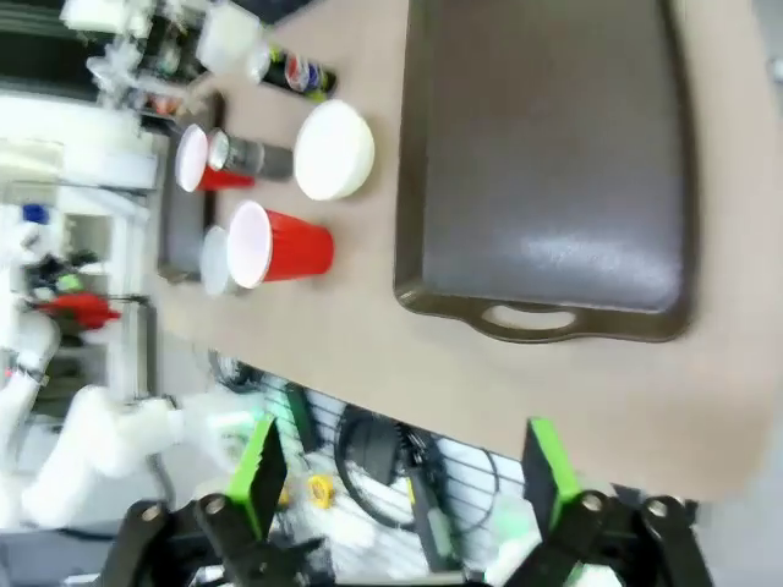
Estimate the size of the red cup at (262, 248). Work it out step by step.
True size: about 13.0 cm
Endpoints: (228, 236), (324, 272)
Apparent size = sqrt((324 - 228)^2 + (272 - 236)^2) = 103 px
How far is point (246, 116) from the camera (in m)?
0.706
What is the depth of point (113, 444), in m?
0.710
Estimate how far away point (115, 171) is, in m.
3.101
